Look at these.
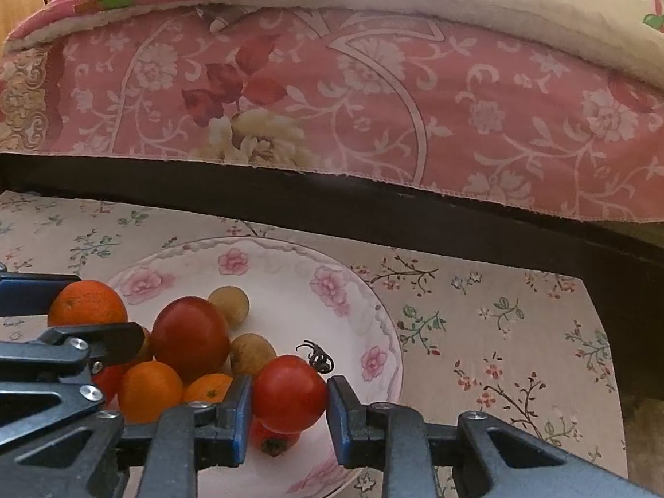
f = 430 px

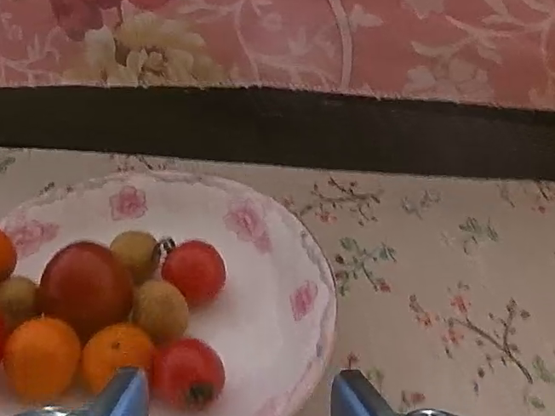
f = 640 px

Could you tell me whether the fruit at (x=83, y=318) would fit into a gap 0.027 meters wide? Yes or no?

No.

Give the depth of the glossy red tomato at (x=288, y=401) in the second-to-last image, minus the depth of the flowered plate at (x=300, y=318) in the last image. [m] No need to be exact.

-0.13 meters.

